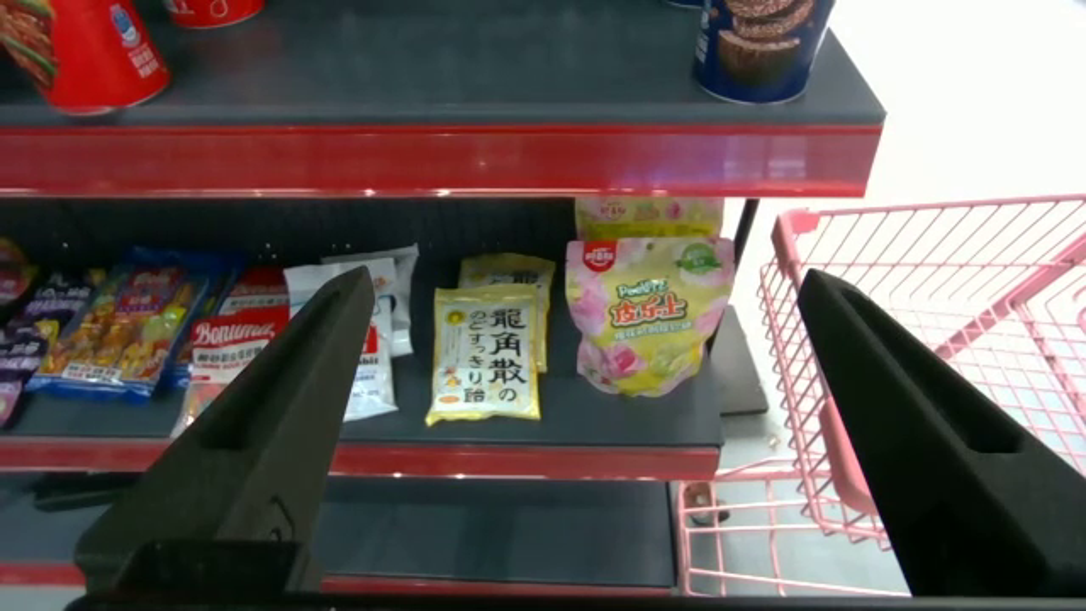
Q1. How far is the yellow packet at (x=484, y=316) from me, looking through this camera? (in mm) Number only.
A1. 718

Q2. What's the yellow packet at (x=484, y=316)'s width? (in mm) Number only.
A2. 122

